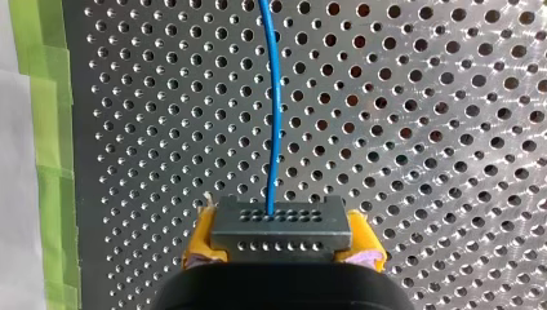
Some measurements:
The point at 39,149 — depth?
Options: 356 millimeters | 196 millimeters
356 millimeters
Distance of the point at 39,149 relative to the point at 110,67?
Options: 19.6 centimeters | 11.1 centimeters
11.1 centimeters
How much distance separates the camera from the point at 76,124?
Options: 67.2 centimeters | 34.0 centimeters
34.0 centimeters
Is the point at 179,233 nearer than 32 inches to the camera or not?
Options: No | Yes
Yes
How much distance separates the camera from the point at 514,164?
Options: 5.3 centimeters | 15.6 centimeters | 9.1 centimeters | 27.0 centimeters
27.0 centimeters
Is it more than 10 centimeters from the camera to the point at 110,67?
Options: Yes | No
Yes
